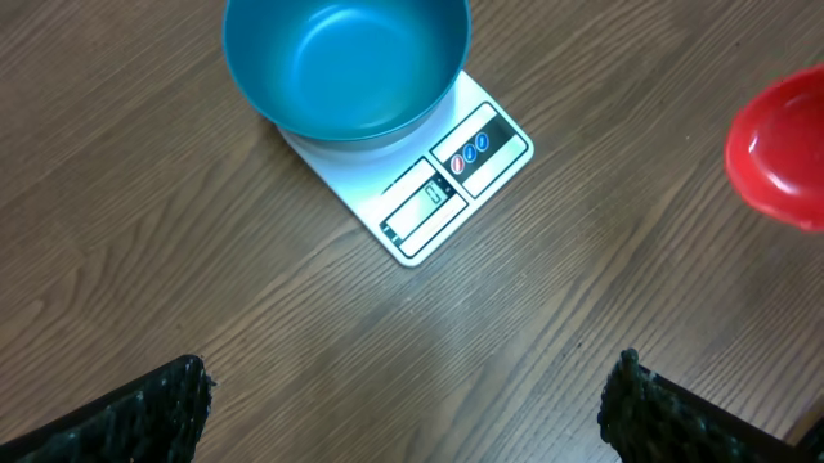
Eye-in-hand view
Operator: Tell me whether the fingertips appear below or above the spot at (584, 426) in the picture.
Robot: The fingertips appear above the spot at (584, 426) in the picture.
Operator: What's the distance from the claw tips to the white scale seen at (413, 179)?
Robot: Around 259 mm to the white scale seen at (413, 179).
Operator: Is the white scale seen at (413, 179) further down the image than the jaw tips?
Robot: No.
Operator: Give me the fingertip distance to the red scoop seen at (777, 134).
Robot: The gap is 186 mm.
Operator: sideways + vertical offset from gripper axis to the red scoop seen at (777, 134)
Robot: The in-plane displacement from the gripper axis to the red scoop seen at (777, 134) amounts to 152 mm right and 33 mm up.
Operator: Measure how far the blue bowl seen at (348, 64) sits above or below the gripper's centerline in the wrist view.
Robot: Just 45 mm up.
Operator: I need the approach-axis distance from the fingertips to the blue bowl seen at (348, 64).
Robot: 296 mm.
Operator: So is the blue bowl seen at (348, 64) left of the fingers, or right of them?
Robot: Hmm, left.
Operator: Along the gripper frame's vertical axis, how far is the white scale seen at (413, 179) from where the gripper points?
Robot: The up/down move of the end effector in its own frame that lines it up with the white scale seen at (413, 179) is 39 mm down.
